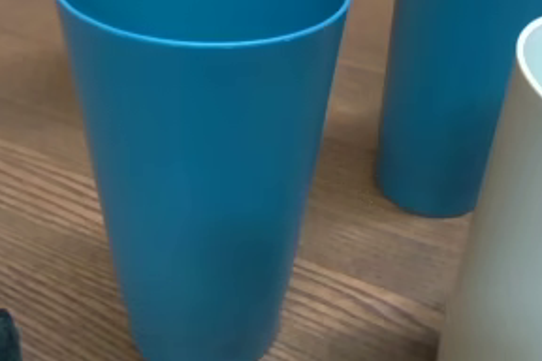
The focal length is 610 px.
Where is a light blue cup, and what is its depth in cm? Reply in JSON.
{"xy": [204, 8], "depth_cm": 23.6}
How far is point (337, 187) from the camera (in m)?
0.367
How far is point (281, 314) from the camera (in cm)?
28.9
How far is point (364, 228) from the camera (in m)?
0.342
